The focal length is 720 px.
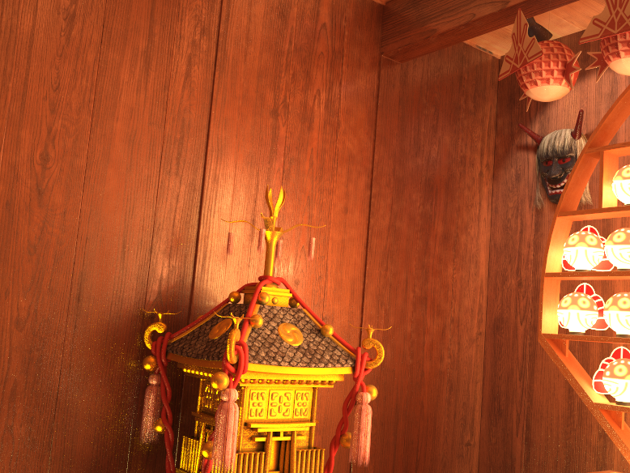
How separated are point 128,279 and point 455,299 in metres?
1.63

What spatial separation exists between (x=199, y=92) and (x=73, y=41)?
47 centimetres

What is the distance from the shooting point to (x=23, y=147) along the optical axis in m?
2.30

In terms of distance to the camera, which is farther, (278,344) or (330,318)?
(330,318)

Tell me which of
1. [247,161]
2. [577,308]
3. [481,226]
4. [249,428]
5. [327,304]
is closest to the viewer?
[249,428]

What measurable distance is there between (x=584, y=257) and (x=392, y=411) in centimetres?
115

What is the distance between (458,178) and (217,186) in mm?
1343

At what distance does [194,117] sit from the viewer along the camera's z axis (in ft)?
8.71

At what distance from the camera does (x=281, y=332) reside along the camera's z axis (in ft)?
7.42

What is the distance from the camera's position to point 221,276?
267 centimetres

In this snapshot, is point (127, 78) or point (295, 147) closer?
point (127, 78)

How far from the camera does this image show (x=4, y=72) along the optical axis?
2267 mm

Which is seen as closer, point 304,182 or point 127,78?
point 127,78

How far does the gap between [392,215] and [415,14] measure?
0.87 m

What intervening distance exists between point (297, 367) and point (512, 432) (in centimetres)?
159

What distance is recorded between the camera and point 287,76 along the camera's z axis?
115 inches

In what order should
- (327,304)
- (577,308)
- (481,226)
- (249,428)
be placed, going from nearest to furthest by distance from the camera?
1. (249,428)
2. (577,308)
3. (327,304)
4. (481,226)

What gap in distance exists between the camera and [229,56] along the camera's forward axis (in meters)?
2.75

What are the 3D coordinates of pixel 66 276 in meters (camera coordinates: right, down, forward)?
(-0.80, 0.13, 2.35)

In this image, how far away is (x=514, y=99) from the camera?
3.61m

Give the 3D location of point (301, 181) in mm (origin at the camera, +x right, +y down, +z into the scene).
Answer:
(-53, -226, 2927)

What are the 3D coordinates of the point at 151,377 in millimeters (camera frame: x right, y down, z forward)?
(-549, 474, 2427)

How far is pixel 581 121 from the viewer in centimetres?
317
